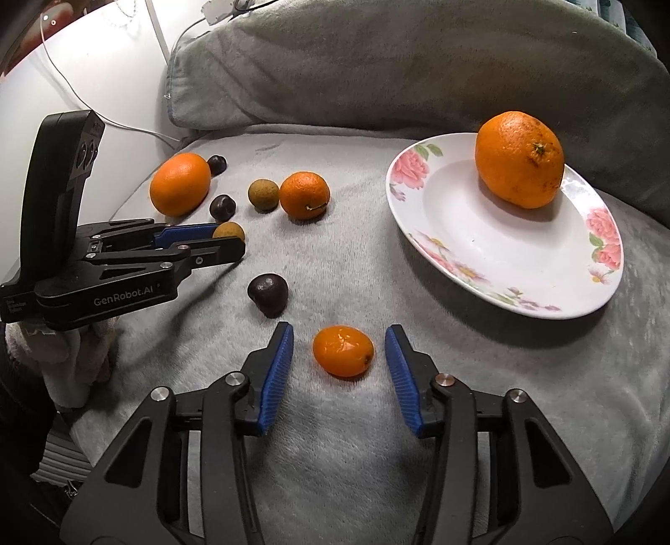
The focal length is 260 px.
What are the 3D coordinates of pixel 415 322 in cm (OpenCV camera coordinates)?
(4.1, 3.0, 12.7)

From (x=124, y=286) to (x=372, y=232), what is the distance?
15.1 cm

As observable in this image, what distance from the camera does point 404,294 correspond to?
0.139m

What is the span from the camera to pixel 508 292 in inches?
4.05

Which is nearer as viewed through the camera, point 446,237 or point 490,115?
point 446,237

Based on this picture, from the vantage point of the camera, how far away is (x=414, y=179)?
168 mm

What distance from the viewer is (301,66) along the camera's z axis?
22.7 centimetres

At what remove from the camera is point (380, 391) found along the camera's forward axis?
108mm

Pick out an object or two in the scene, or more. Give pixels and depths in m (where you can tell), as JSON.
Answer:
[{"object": "cable", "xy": [63, 76]}, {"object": "small orange kumquat", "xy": [343, 351], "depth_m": 0.108}, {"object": "flowered white plate", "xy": [461, 251], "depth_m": 0.137}]

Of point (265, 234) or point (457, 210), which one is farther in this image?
point (265, 234)

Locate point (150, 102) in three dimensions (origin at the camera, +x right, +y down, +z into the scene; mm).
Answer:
(-340, -297, 305)

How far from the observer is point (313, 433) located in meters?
0.099

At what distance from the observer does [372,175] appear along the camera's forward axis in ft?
0.701

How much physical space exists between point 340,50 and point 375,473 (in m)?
0.325

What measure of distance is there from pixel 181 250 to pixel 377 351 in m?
0.122

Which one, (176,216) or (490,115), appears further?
(176,216)

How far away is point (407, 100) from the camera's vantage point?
21.3 centimetres

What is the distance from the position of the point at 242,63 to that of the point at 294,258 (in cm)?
29.3
